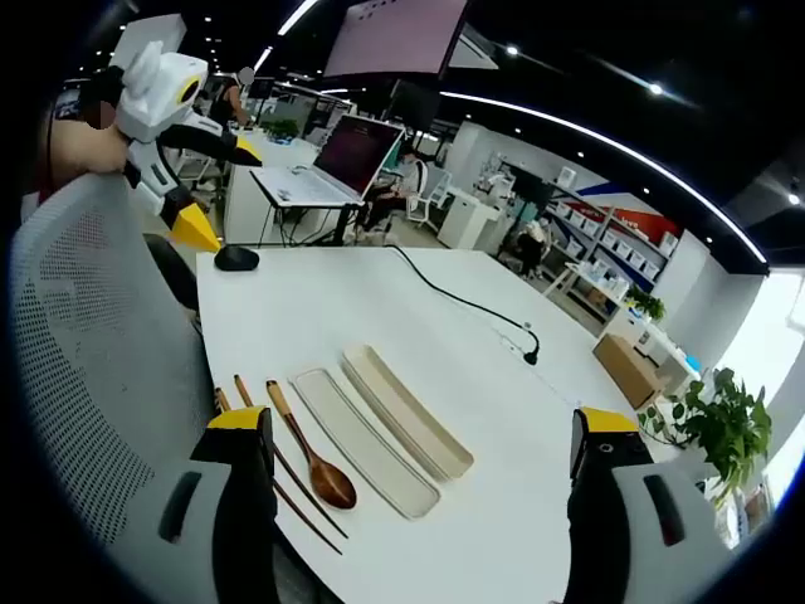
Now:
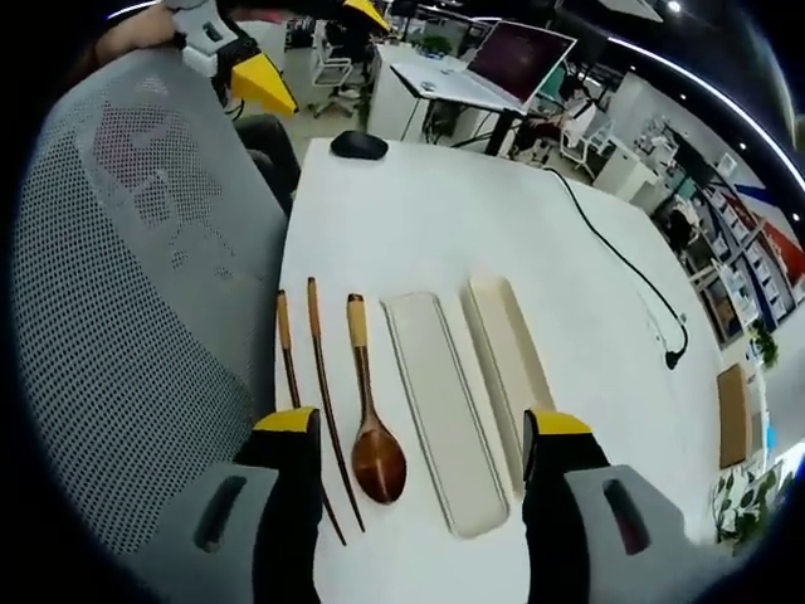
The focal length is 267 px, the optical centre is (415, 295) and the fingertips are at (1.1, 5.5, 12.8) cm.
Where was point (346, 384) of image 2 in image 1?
[287, 441]
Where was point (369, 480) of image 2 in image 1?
[330, 496]
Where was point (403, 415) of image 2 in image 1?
[334, 452]
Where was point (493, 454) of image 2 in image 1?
[410, 463]
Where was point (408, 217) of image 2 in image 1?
[287, 315]
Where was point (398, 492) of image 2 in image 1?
[354, 499]
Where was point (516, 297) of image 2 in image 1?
[380, 357]
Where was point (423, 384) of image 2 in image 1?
[338, 429]
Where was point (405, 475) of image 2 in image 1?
[353, 487]
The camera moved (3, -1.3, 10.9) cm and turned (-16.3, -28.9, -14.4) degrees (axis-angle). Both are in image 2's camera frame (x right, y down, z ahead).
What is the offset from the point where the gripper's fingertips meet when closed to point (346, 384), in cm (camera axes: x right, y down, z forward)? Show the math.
Same point in image 1: (287, 441)
Lens distortion: too large to triangulate
Depth ≈ 20.7 cm
Right of the camera ≈ -5.8 cm
Down from the camera ≈ 7.4 cm
From the fingertips = (right, down, depth) − fingertips = (-5.8, 7.4, 20.7) − (1.1, 5.5, 12.8) = (-6.9, 1.9, 7.9) cm
Between the fingers? no
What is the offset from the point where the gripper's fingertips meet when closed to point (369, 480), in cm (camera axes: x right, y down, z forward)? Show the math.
Same point in image 1: (330, 496)
Lens distortion: too large to triangulate
Depth ≈ 15.4 cm
Right of the camera ≈ -3.3 cm
Down from the camera ≈ 13.2 cm
From the fingertips = (right, down, depth) − fingertips = (-3.3, 13.2, 15.4) − (1.1, 5.5, 12.8) = (-4.4, 7.7, 2.6) cm
Between the fingers? no
